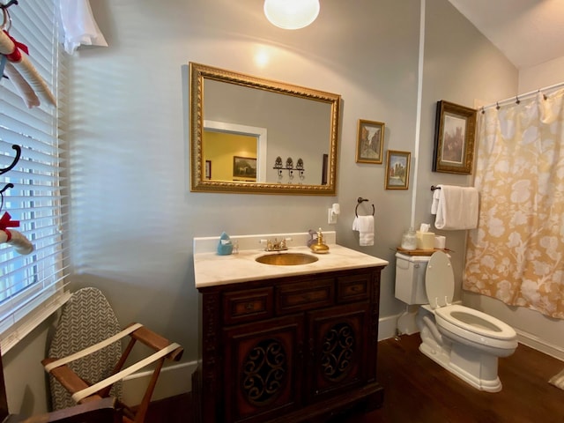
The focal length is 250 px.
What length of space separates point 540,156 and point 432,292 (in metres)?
1.44

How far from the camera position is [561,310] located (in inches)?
79.0

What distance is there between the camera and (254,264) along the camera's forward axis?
1.39 meters

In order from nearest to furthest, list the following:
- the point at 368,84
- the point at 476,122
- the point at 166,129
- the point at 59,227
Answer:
1. the point at 59,227
2. the point at 166,129
3. the point at 368,84
4. the point at 476,122

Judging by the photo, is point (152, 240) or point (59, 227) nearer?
point (59, 227)

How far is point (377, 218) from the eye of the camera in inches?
84.3

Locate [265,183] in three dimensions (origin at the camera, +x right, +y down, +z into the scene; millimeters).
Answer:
(-112, -190, 1723)

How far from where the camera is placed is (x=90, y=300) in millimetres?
1310

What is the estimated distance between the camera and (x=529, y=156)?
7.07 feet

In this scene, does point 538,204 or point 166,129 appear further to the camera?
point 538,204

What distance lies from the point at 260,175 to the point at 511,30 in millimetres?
2716

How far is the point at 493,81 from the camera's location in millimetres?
2529

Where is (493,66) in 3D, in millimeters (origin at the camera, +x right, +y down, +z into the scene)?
(2114, -1446, 2510)

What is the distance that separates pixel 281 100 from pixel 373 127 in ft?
2.63

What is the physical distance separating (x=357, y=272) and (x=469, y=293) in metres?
1.96

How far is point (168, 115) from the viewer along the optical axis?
148 centimetres

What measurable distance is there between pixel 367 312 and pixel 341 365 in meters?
0.34

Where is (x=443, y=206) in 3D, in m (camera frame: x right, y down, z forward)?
(1.44, -0.04, 2.24)

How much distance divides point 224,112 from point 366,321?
1.55 meters

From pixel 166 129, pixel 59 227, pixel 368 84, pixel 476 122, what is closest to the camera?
pixel 59 227

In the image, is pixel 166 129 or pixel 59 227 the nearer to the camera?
pixel 59 227

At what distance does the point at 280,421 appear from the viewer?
1289 millimetres

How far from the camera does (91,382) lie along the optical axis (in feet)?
4.23
